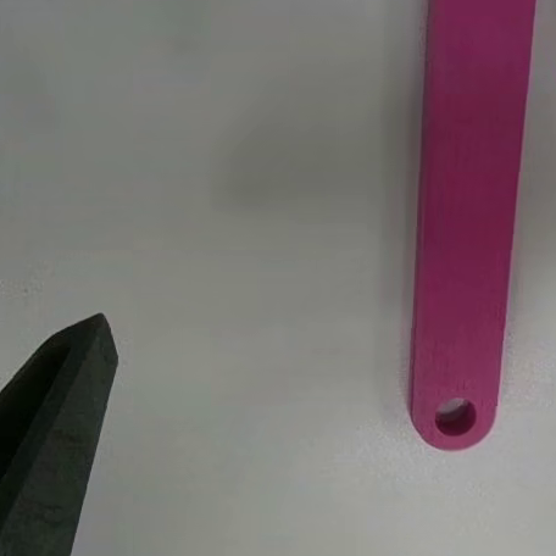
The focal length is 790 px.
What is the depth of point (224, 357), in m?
0.164
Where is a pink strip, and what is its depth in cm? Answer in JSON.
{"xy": [450, 246], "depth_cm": 15.3}
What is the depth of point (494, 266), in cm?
15.5
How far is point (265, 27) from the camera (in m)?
0.140
